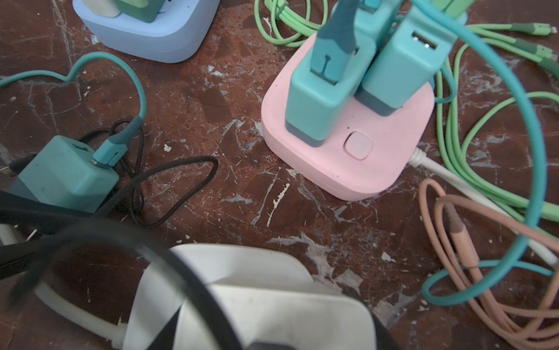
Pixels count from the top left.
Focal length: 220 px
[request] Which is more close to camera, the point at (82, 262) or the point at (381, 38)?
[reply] I'd say the point at (381, 38).
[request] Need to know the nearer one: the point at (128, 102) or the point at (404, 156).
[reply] The point at (404, 156).
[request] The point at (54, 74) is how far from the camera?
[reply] That's 0.175 m.
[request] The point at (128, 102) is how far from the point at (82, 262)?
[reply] Approximately 0.114 m.
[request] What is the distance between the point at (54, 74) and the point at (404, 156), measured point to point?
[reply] I'd say 0.272 m.
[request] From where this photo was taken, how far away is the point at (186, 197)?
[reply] Around 0.159 m.
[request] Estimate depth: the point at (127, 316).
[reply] Looks like 0.140 m.
